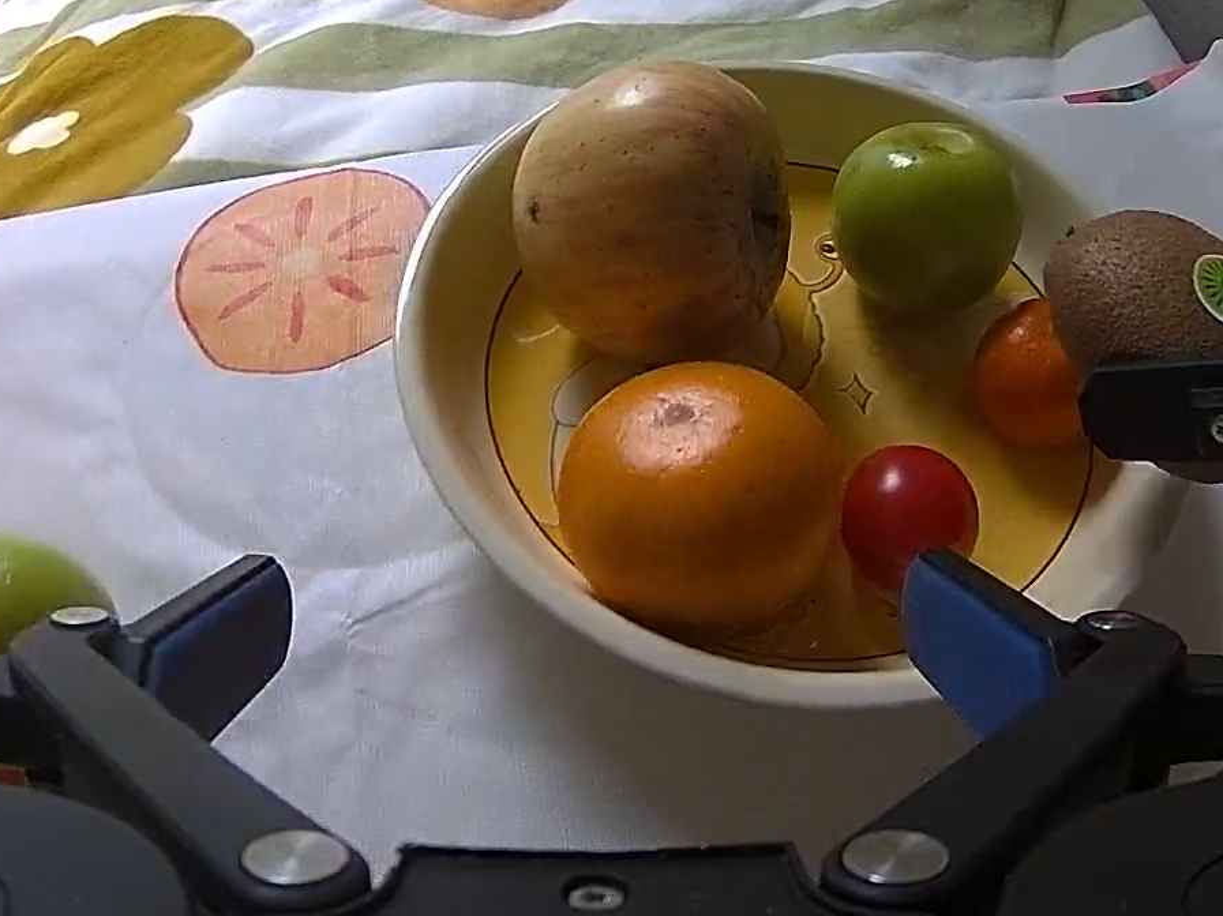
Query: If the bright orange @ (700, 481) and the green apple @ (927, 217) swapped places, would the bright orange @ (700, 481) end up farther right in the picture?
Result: Yes
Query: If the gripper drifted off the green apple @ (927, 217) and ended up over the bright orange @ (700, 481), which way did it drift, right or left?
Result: Left
